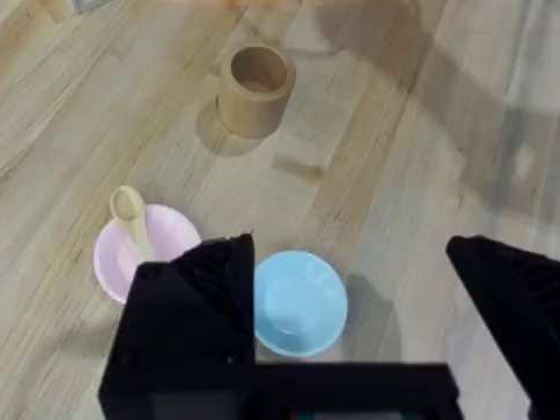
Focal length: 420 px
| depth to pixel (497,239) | 38 cm. |
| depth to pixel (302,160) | 38 cm. |
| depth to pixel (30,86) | 35 cm. |
